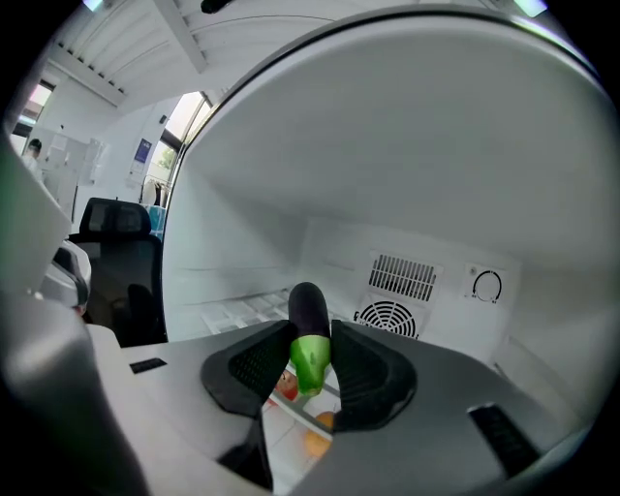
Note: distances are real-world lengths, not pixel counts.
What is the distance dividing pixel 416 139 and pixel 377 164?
0.027 meters

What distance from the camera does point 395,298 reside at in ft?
0.584

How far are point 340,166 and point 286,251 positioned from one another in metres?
0.178

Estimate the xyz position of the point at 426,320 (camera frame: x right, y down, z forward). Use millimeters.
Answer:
(154, 97, 153)

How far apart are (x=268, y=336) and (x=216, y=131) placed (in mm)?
124

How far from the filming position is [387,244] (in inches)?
7.48

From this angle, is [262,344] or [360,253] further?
[360,253]

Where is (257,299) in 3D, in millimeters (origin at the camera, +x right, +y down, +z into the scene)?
(-76, 74, 195)

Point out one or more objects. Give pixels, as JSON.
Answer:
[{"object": "eggplant", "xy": [308, 309]}]

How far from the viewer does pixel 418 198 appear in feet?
0.283

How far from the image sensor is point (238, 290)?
0.588 ft

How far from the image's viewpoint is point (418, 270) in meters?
0.166

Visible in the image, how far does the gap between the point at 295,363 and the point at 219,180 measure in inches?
6.69

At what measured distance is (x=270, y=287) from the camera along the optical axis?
9.02 inches

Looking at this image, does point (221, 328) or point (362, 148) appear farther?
point (221, 328)

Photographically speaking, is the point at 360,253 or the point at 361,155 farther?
the point at 360,253

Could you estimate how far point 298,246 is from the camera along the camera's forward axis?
0.856 ft

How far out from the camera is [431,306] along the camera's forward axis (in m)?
0.152
